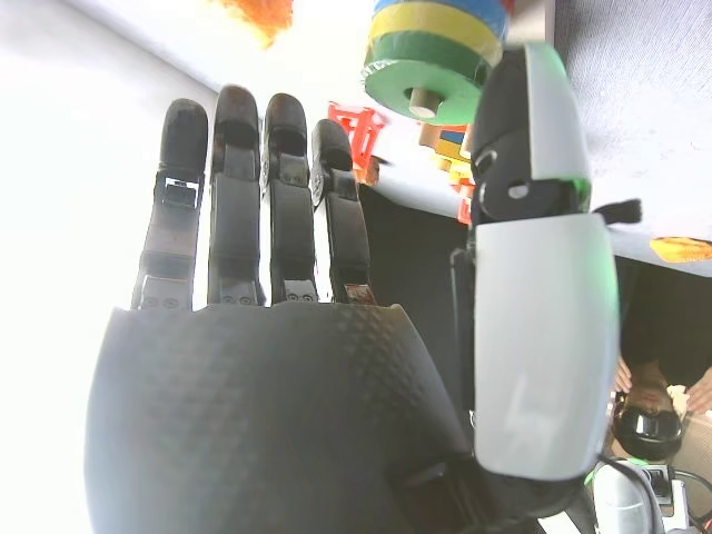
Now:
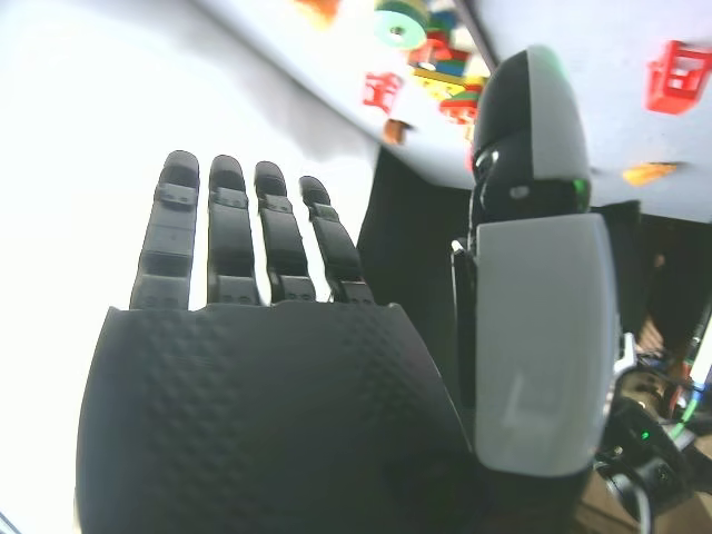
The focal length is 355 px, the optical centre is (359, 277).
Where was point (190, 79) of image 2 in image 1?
[24, 109]
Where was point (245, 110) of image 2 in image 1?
[138, 148]
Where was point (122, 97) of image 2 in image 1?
out of view
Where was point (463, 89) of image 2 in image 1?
hidden
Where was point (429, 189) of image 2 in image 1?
[401, 212]
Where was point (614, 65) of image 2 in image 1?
out of view
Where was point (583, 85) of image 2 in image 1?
[674, 175]
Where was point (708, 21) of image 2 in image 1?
out of view
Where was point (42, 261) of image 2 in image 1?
out of view
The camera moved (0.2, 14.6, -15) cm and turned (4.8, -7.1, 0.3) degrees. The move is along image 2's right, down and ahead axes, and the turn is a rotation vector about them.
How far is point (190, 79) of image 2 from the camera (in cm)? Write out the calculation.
In image 1: (24, 109)
Lens distortion: too large to triangulate
Depth ≈ 41.7 cm
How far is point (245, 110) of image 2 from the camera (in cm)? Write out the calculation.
In image 1: (138, 148)
Lens distortion: too large to triangulate
Depth ≈ 48.6 cm
